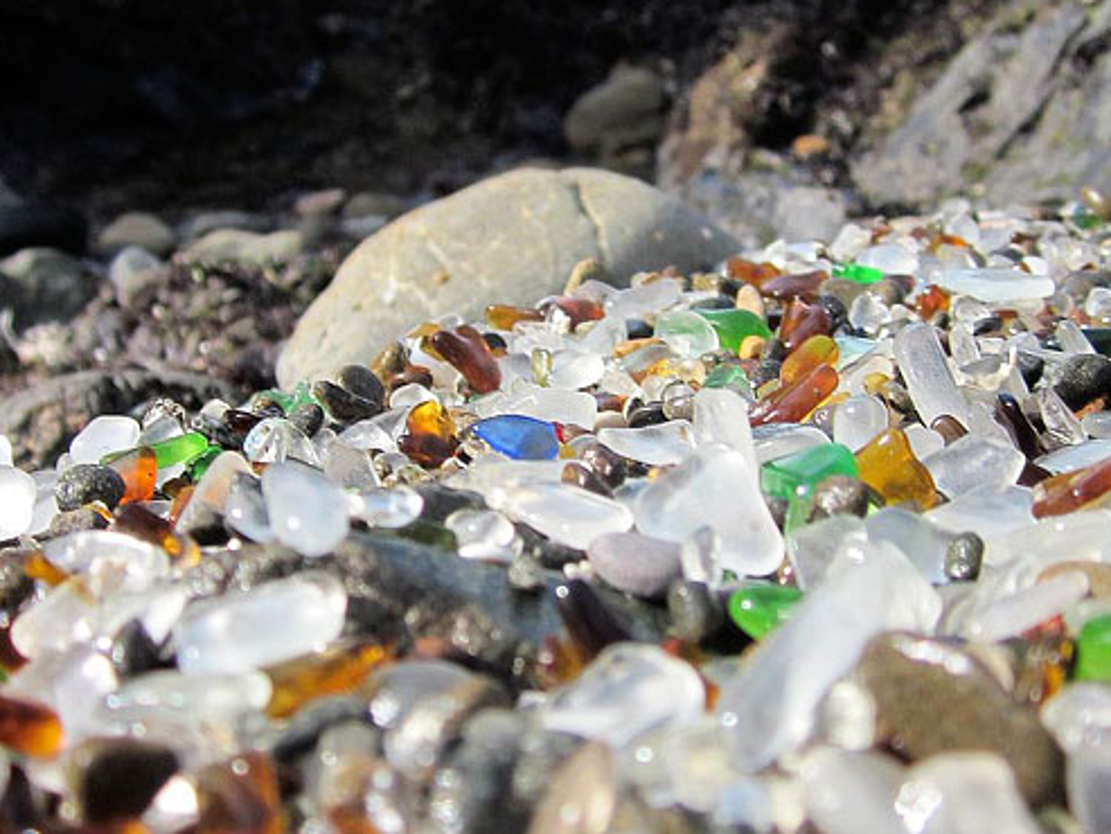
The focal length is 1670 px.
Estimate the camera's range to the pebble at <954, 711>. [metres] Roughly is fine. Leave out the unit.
0.17
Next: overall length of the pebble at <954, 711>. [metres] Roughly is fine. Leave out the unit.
0.02
